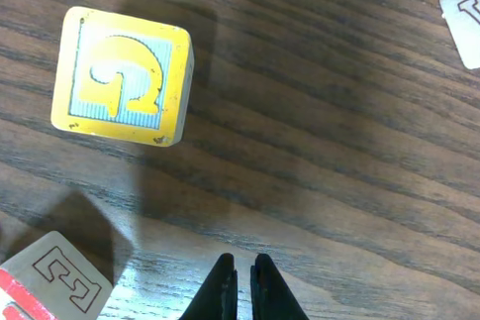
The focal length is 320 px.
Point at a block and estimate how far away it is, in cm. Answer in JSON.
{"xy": [126, 53], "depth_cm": 7.9}
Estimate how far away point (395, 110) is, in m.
0.12
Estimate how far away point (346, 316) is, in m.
0.12
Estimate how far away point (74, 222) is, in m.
0.11
